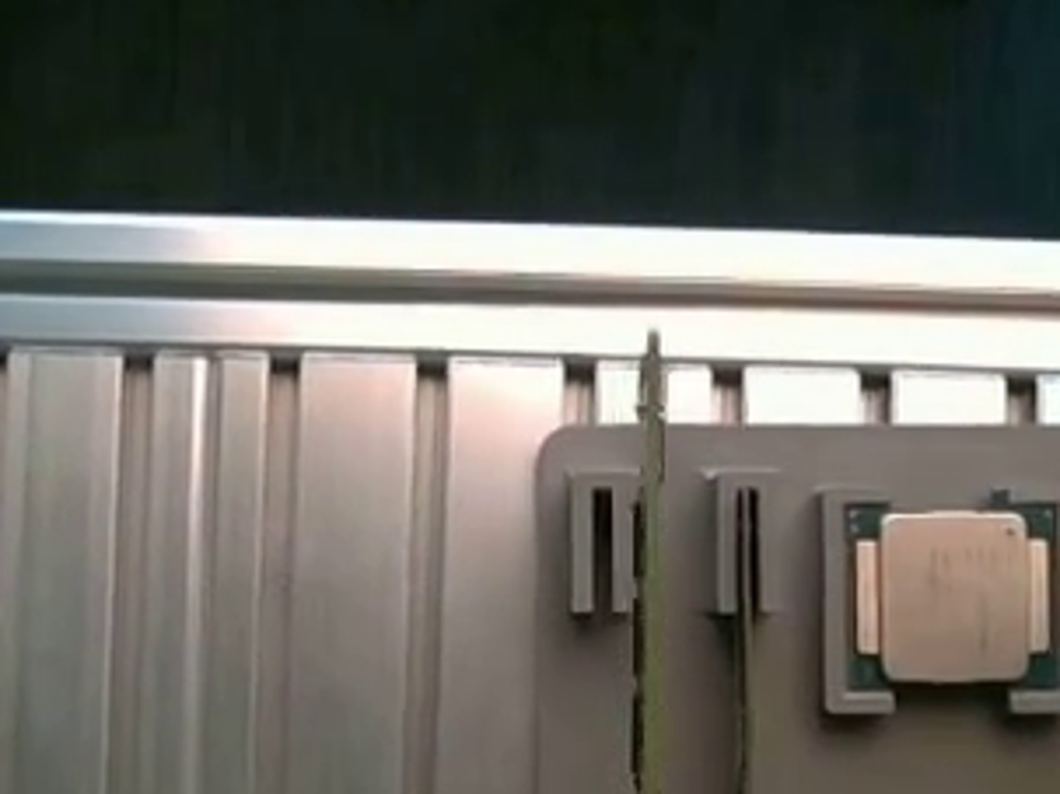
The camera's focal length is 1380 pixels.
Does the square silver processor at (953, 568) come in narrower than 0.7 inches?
No
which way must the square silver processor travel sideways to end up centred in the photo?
Left
